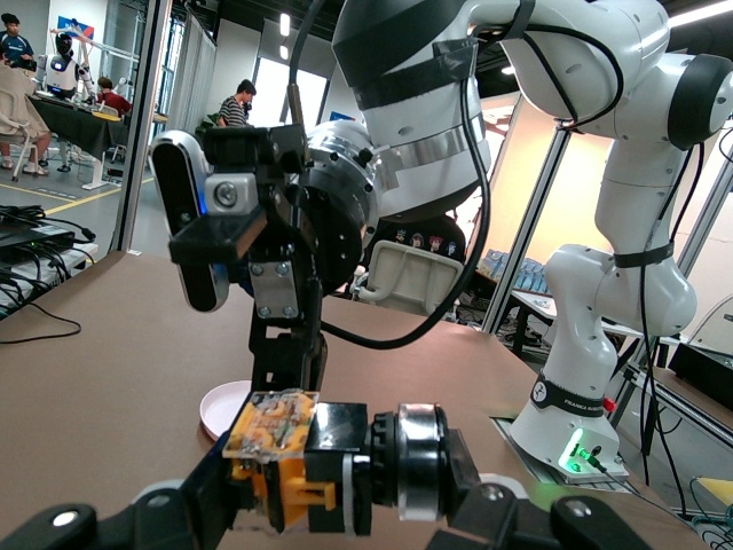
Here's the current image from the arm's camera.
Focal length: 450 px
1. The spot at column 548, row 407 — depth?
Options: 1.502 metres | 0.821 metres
0.821 metres
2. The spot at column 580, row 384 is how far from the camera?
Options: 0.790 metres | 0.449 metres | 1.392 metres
0.790 metres
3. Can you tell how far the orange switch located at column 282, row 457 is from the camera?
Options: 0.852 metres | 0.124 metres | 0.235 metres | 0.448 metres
0.124 metres
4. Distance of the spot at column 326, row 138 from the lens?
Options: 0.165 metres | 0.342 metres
0.342 metres
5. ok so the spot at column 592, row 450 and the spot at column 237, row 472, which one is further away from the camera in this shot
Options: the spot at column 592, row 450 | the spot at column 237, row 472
the spot at column 592, row 450
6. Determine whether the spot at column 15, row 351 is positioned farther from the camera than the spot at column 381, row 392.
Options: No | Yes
No
